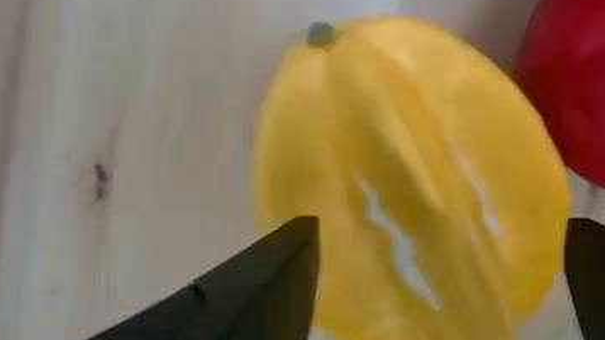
> dist the yellow star fruit at x=407, y=202 to pixel x=449, y=274? Tell me briefly.
Roughly 1.9 centimeters.
> Tell me which of pixel x=144, y=158 and the yellow star fruit at x=407, y=202 sits nearer to the lens. Tell me briefly.
The yellow star fruit at x=407, y=202, by the look of it.
> What's the depth of pixel x=475, y=176 in this frame? Tell me briefly.
It's 11.9 centimeters away.
> depth from camera for pixel x=180, y=210
Tell me briefly.
Roughly 16.9 centimeters from the viewpoint.
